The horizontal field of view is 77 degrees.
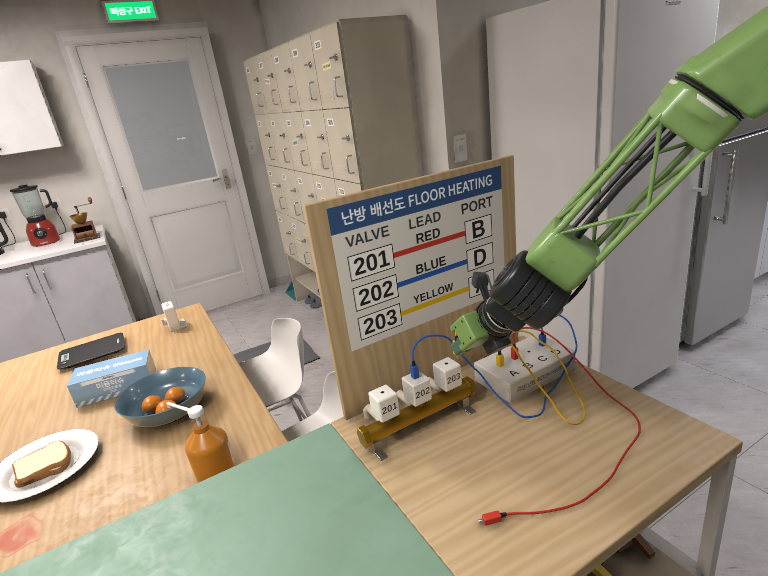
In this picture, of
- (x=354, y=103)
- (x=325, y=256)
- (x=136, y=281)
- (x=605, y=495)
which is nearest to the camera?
(x=605, y=495)

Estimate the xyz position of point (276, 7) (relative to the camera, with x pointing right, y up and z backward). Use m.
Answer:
(-0.751, 1.959, -3.393)

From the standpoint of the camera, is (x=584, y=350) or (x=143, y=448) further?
(x=584, y=350)

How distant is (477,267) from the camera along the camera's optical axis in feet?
3.638

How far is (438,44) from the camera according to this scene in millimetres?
2049

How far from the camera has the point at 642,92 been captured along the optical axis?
69.42 inches

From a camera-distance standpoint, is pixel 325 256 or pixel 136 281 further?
pixel 136 281

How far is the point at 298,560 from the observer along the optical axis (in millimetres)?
741

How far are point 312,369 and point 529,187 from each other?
1621 mm

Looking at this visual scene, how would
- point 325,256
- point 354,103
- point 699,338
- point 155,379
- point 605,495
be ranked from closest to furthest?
1. point 605,495
2. point 325,256
3. point 155,379
4. point 354,103
5. point 699,338

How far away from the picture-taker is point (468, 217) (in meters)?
1.056

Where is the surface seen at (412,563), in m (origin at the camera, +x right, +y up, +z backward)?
(0.042, -0.404, -0.712)

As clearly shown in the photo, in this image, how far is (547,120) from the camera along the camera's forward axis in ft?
6.446

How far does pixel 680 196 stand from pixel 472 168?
1.499 meters

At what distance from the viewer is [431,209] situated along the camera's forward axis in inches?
39.41

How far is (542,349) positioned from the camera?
1.108 meters

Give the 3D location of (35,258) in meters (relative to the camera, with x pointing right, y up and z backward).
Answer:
(-2.065, 0.175, -2.878)

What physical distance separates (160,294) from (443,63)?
9.149 feet

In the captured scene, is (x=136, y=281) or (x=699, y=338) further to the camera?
(x=136, y=281)

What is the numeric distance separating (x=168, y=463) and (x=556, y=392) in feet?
3.016

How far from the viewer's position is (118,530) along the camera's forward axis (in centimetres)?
84.1

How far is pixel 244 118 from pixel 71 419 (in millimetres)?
2962

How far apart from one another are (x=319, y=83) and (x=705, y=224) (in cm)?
197.1
